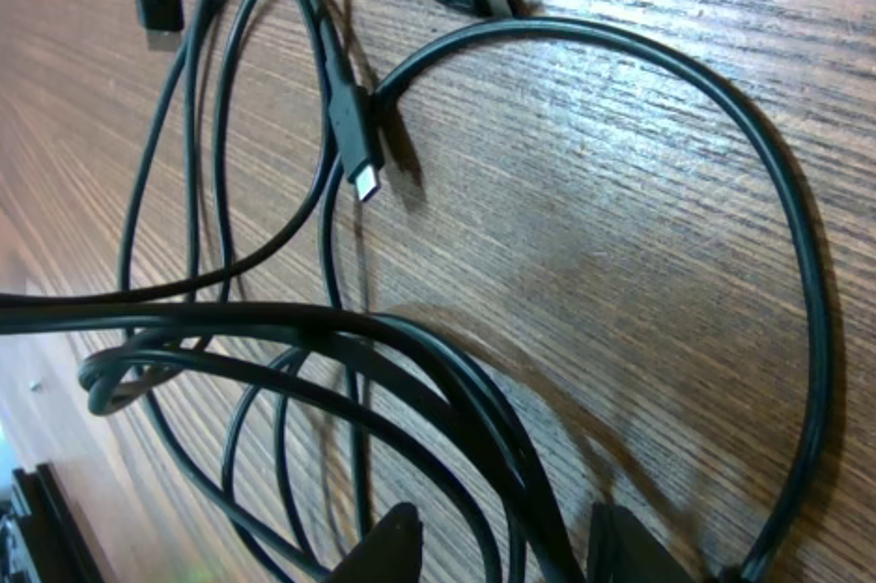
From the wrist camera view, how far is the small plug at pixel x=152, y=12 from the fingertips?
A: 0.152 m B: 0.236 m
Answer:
B
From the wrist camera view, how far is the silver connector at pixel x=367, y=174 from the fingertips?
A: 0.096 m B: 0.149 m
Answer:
A
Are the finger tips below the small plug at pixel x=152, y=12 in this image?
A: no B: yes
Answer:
B
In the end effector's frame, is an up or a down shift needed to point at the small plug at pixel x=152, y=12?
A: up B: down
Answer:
A
